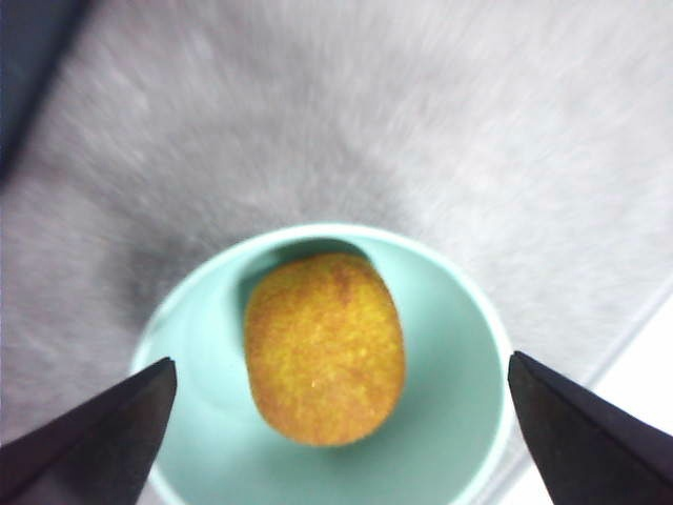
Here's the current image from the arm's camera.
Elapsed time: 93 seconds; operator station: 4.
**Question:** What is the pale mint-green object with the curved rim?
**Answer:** It is a bowl.

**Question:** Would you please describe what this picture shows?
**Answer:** The picture shows a rounded, orange-brown object resting inside a pale mint-green bowl on a mottled grey surface, with dark gripper fingers visible at the lower edges.

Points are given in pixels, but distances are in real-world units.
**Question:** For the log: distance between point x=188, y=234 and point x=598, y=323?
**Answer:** 179 millimeters.

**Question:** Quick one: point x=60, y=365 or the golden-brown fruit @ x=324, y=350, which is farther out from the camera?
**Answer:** Point x=60, y=365.

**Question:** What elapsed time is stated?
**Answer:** 93 seconds.

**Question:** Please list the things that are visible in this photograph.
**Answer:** A mint-green bowl, a rounded orange-brown object, a grey surface, dark gripper fingers and part of a dark object in the upper-left corner are visible.

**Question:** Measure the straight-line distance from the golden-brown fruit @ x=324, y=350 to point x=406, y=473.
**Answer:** 67 millimeters.

